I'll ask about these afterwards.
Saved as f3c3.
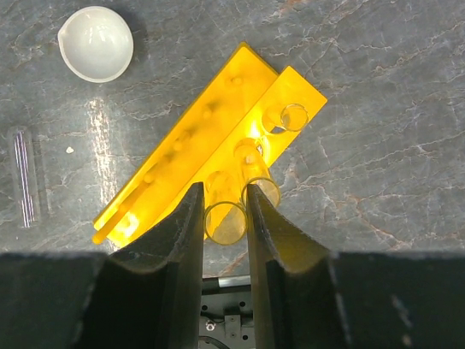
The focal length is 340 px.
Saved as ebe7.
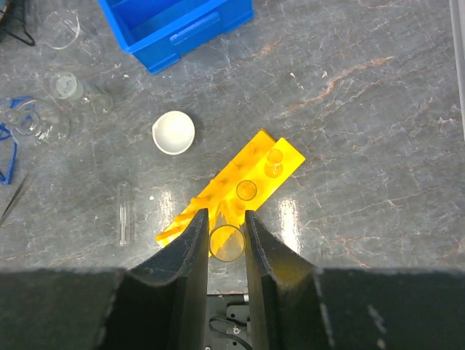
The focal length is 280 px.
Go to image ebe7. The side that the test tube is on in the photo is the left.
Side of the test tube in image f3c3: left.
